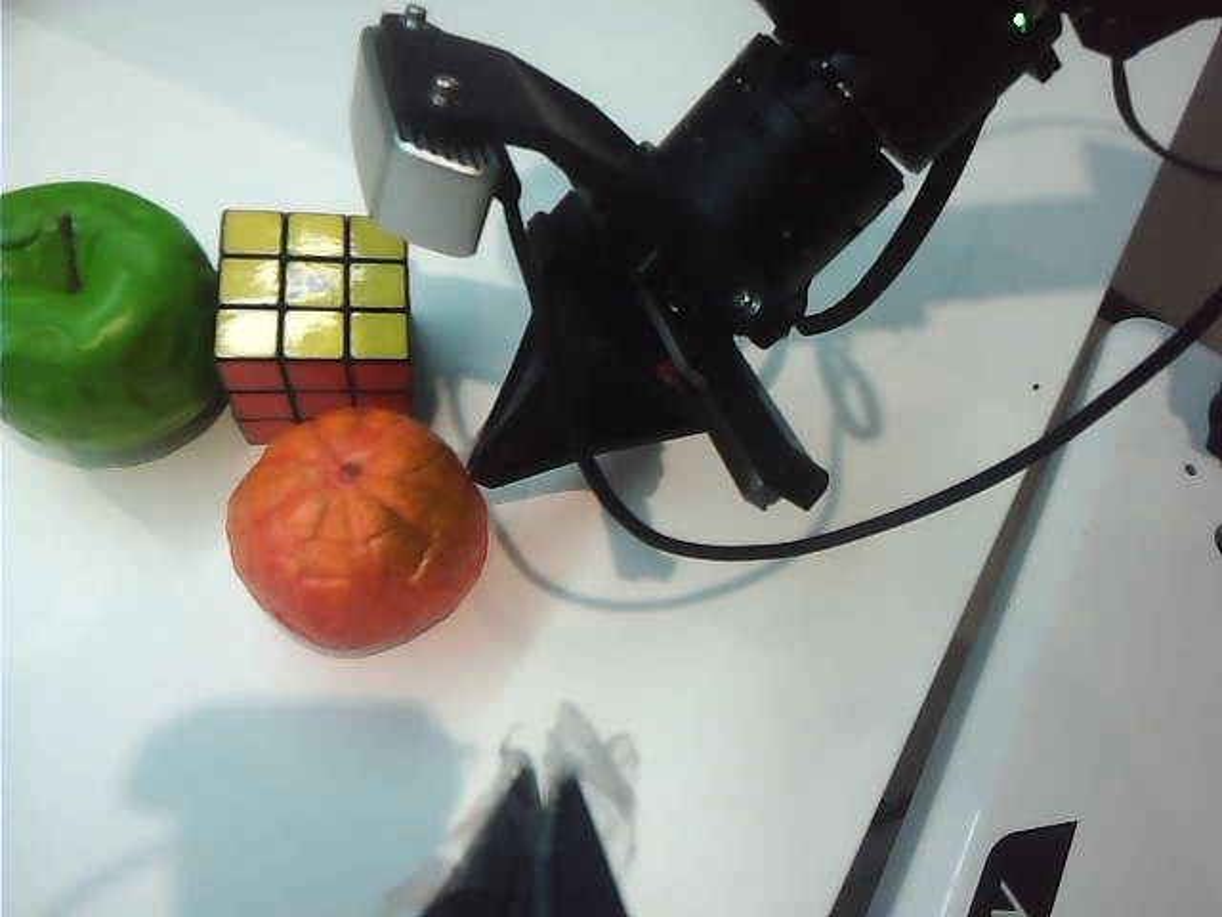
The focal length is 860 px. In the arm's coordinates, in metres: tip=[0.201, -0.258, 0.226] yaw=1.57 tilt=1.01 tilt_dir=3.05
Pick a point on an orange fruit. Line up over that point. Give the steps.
Orange fruit: pixel (358, 516)
Where the gripper would land: (499, 890)
Error right in the image ≈ -0.048 m
Error up in the image ≈ 0.087 m
Image right, in the arm's axes = (cos(yaw), sin(yaw)) = (cos(1.57), sin(1.57)) = (0.001, 1.000)
Image up, in the arm's axes = (-sin(yaw), cos(yaw)) = (-1.000, 0.001)
Move = error right × image right + error up × image up = -0.048 × (0.001, 1.000) + 0.087 × (-1.000, 0.001) = (-0.087, -0.048) m
Target = tip + move = (0.201, -0.258) + (-0.087, -0.048) = (0.114, -0.306) m
Distance to move = √((-0.087)² + (-0.048)²) = 0.099 m
Lined up before moving (within 0.02 m)? 0.099 ≥ 0.02, so no
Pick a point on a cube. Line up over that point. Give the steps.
Cube: pixel (312, 291)
Where the gripper would land: (499, 890)
Error right in the image ≈ -0.074 m
Error up in the image ≈ 0.163 m
Image right, in the arm's axes = (cos(yaw), sin(yaw)) = (cos(1.57), sin(1.57)) = (0.001, 1.000)
Image up, in the arm's axes = (-sin(yaw), cos(yaw)) = (-1.000, 0.001)
Move = error right × image right + error up × image up = -0.074 × (0.001, 1.000) + 0.163 × (-1.000, 0.001) = (-0.163, -0.074) m
Target = tip + move = (0.201, -0.258) + (-0.163, -0.074) = (0.038, -0.332) m
Distance to move = √((-0.163)² + (-0.074)²) = 0.179 m
Lined up before moving (within 0.02 m)? 0.179 ≥ 0.02, so no
